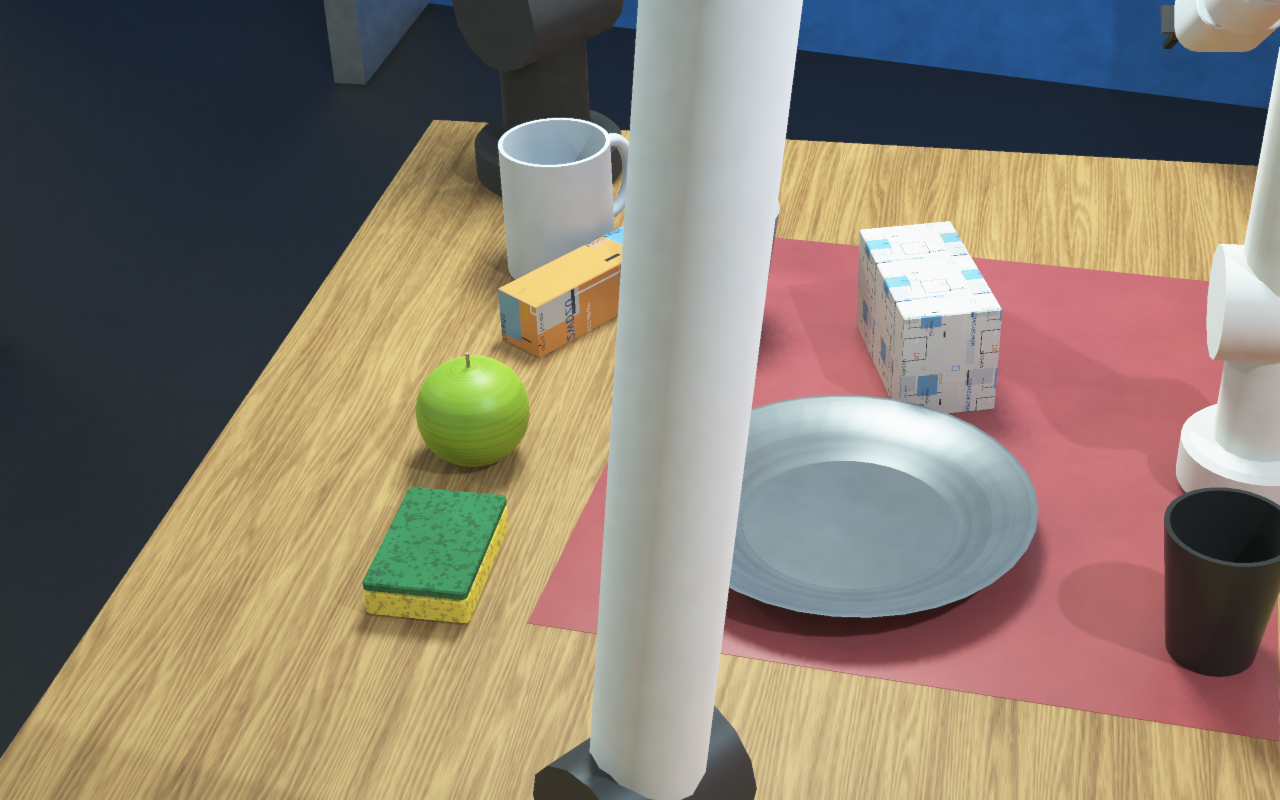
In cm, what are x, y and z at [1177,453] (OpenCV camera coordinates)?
(34.6, 3.4, 120.4)

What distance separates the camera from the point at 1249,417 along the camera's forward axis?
1121 mm

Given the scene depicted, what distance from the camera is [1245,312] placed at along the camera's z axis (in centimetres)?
107.4

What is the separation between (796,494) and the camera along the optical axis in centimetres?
117.5

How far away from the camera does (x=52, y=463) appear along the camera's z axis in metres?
2.639

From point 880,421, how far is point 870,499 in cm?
7.0

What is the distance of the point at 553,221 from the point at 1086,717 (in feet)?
1.853

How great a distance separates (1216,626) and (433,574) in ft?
1.435

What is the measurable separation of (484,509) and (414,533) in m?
0.046

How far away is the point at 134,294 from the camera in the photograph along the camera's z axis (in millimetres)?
3033

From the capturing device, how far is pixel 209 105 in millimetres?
3644

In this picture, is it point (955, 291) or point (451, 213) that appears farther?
point (451, 213)

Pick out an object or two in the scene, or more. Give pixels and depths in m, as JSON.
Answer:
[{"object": "plate", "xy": [875, 507], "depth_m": 1.161}, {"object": "mug", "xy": [557, 194], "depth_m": 1.362}]

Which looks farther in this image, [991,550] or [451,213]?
[451,213]

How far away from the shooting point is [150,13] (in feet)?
13.315

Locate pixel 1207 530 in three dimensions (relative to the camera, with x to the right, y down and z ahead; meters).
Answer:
(0.315, 0.072, 1.039)

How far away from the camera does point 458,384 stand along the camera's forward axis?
3.878ft

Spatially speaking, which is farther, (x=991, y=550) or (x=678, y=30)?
(x=991, y=550)
